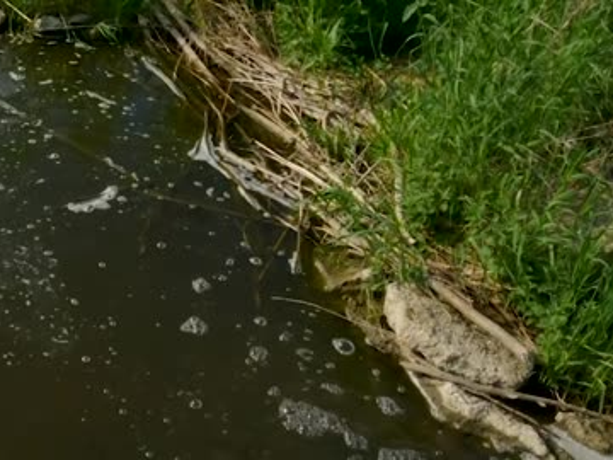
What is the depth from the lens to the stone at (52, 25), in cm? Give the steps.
Edges: (32, 26), (67, 26)
Real size across the view ≈ 17.9 cm
Apparent size = 67 − 32 = 35 px
Focal length ≈ 960 px
Distance = focal length × real size / apparent size = 960 × 17.9 / 35 = 491.0 cm
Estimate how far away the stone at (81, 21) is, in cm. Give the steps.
Edges: (67, 21), (92, 18)
Real size across the view ≈ 13.3 cm
Apparent size = √((92 − 67)² + (21 − 18)²) = 25 px
Distance = focal length × real size / apparent size = 960 × 13.3 / 25 = 510.7 cm
